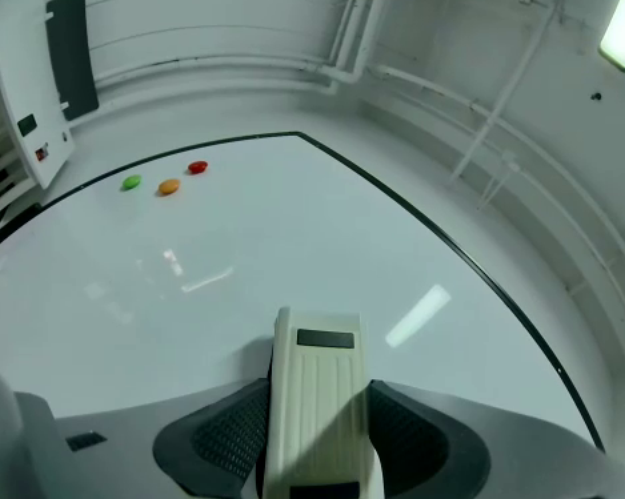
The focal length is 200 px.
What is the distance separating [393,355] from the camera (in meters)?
0.129

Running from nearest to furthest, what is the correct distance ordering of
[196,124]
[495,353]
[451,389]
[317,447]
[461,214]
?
[317,447] < [451,389] < [495,353] < [461,214] < [196,124]

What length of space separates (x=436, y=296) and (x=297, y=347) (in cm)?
15.4

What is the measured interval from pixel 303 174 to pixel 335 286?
0.656 feet

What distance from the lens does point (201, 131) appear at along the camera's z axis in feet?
3.968

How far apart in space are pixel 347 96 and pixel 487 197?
169.1 centimetres

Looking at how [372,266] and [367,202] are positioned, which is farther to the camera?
[367,202]

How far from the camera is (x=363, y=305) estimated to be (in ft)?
0.516

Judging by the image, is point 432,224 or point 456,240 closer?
point 432,224

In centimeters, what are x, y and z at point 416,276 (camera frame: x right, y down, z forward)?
(10.6, 2.5, 18.9)

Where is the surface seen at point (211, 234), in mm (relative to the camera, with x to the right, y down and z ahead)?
(-100, -16, 192)

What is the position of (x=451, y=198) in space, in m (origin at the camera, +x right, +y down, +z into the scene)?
(0.908, -0.362, 1.172)

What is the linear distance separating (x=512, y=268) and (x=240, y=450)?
1.425m

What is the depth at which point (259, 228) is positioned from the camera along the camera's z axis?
0.206 metres

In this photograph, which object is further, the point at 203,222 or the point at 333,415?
the point at 203,222

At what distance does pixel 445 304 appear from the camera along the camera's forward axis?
169 mm

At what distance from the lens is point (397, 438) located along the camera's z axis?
5.4cm

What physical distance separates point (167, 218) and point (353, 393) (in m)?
0.242

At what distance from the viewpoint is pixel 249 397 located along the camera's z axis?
0.226 feet

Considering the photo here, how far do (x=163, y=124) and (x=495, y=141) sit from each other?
2.564m

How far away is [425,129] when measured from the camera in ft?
5.091

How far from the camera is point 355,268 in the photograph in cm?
18.5

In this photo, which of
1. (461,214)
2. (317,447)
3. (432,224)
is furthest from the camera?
(461,214)
